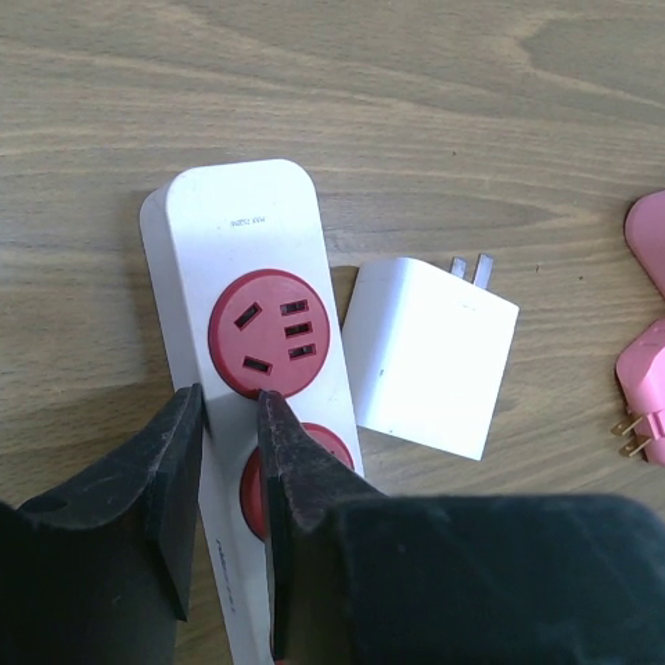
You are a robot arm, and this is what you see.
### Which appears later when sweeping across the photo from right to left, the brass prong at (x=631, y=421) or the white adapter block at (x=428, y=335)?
the white adapter block

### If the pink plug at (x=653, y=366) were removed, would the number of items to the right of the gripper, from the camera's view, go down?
yes

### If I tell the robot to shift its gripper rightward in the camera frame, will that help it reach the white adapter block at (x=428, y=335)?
yes

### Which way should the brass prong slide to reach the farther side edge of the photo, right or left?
left

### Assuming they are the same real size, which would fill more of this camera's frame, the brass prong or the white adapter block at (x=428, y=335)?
the white adapter block

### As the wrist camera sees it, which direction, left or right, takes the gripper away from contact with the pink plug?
left

